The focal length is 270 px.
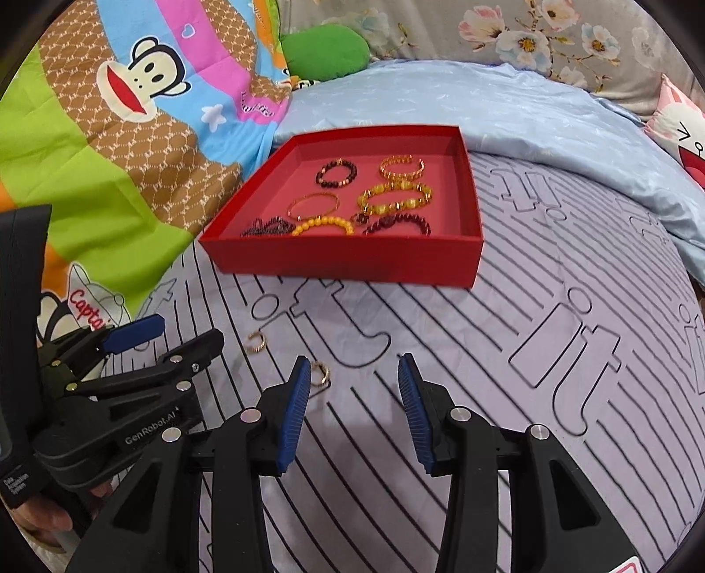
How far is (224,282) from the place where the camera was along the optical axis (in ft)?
0.838

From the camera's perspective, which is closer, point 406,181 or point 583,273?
point 583,273

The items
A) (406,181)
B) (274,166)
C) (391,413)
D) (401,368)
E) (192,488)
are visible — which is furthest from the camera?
(274,166)

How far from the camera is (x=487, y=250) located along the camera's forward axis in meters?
0.219

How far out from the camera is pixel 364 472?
138mm

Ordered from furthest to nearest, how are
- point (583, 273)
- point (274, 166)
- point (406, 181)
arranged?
1. point (274, 166)
2. point (406, 181)
3. point (583, 273)

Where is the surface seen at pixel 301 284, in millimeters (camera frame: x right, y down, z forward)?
(-45, -10, 233)

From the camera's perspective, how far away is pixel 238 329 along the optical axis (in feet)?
0.712

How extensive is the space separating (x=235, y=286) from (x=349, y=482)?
200mm

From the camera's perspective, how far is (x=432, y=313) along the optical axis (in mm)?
193

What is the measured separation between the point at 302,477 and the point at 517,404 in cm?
14.2

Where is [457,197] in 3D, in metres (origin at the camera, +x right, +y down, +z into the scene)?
(0.113, -0.108, 0.269)

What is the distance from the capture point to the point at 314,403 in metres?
0.170

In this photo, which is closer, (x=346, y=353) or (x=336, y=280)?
(x=346, y=353)

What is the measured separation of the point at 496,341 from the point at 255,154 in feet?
1.506

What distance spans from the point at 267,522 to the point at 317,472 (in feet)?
0.170

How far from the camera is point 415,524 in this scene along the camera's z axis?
112 mm

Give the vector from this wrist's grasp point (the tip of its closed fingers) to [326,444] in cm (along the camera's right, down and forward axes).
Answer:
(-1.8, 5.6, 2.3)

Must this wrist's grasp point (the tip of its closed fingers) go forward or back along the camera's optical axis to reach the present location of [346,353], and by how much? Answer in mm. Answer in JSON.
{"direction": "forward", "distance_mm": 58}

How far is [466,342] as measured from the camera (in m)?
0.175

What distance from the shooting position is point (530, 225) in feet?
0.752

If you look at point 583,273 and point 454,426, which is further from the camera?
point 583,273

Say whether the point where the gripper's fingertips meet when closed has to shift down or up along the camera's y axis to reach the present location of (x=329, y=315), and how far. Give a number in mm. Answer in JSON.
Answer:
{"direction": "up", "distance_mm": 22}

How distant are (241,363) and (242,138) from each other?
1.409 feet

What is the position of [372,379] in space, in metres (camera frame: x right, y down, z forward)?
(0.012, 0.054, 0.173)

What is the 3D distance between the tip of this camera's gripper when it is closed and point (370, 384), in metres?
0.048

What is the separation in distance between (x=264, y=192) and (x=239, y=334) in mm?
192
